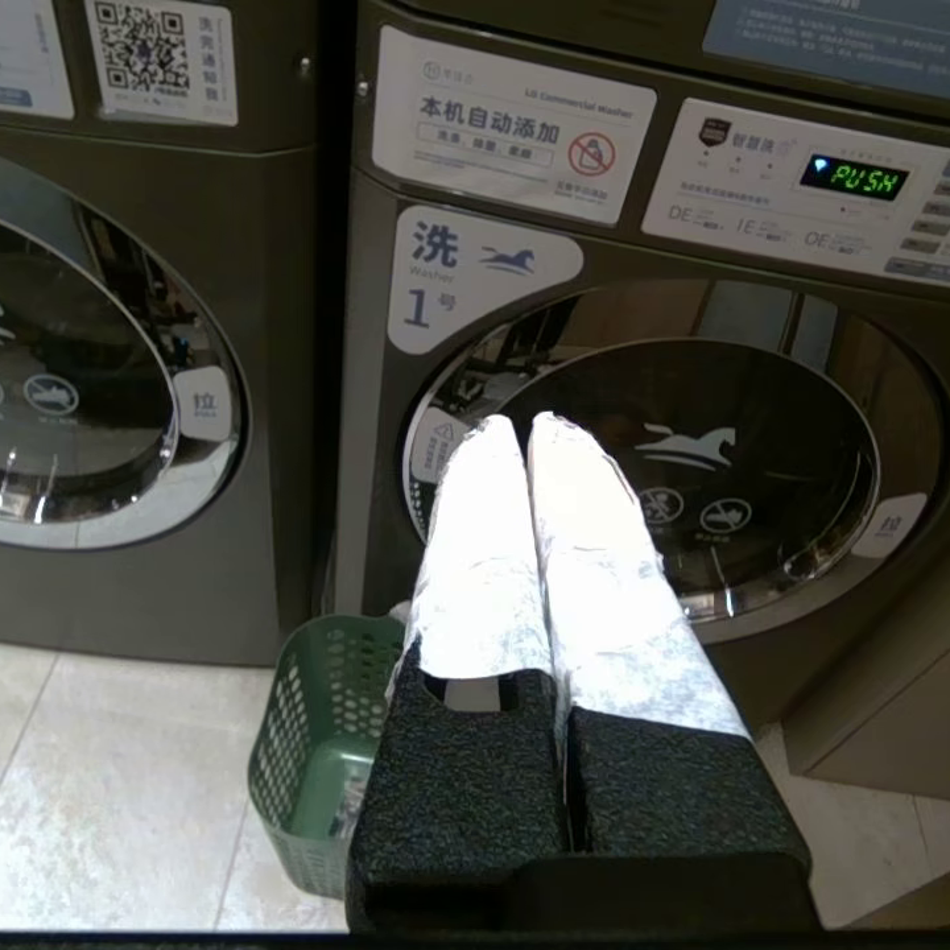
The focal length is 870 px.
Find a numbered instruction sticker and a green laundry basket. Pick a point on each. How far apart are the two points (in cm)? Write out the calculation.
Numbered instruction sticker: at (506, 129), depth: about 60.8 cm
Green laundry basket: at (323, 721), depth: about 114.9 cm
Difference in the image plane: about 60.5 cm
Depth difference = 114.9 - 60.8 = 54.1 cm
Straight-line distance = sqrt(difference in the image plane^2 + depth difference^2) = sqrt(60.5^2 + 54.1^2) = 81.2 cm
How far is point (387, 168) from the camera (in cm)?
65.5
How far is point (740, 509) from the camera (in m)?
0.919
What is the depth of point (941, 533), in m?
0.930
